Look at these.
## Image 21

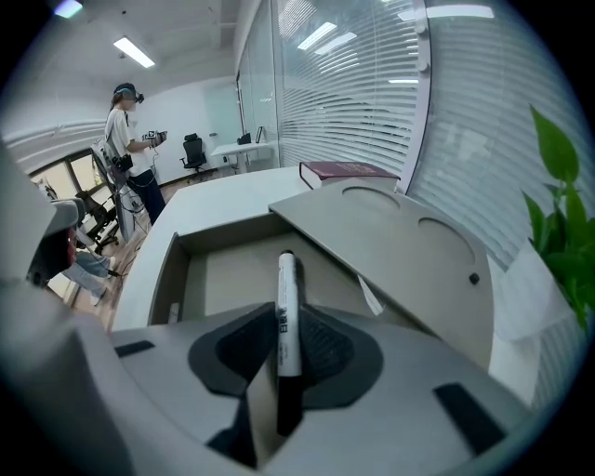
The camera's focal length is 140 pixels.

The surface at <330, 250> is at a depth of 10.3 centimetres.
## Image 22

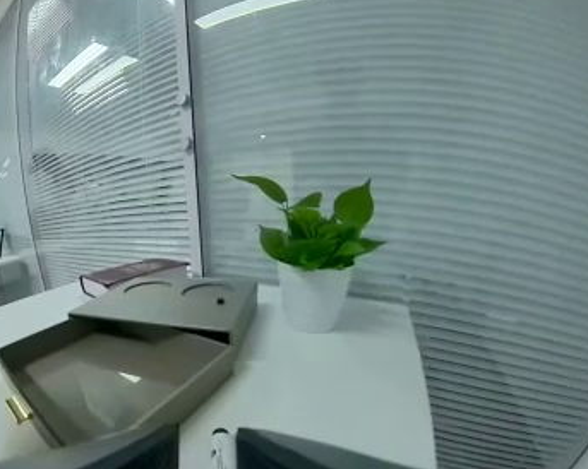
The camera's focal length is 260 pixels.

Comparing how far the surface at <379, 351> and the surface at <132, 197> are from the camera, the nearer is the surface at <379, 351>.
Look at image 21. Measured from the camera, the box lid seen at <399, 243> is 10.7 centimetres away.
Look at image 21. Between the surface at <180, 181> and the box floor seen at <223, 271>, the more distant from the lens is the surface at <180, 181>.
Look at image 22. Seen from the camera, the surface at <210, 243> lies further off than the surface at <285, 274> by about 26.0 centimetres.
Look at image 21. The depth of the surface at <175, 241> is 12.6 centimetres.
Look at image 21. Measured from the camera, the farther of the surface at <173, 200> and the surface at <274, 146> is the surface at <274, 146>.
